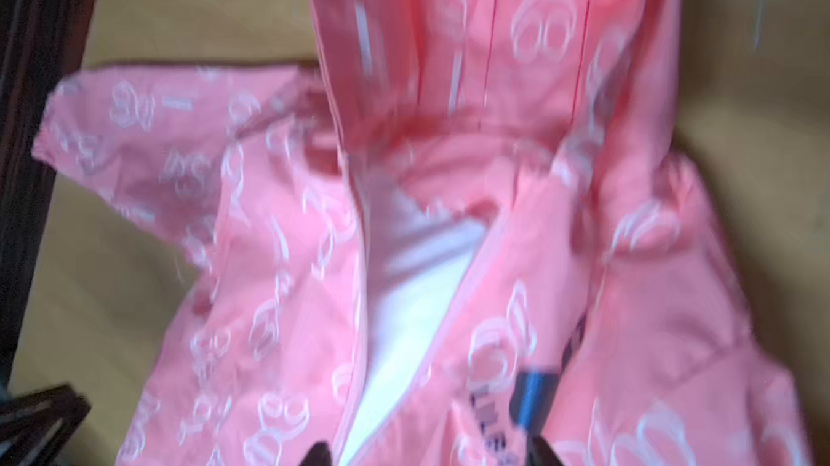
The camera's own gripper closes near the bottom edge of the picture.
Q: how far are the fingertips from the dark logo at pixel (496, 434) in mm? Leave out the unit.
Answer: 154
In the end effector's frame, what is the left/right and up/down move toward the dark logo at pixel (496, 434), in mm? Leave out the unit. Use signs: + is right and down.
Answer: (47, 111)
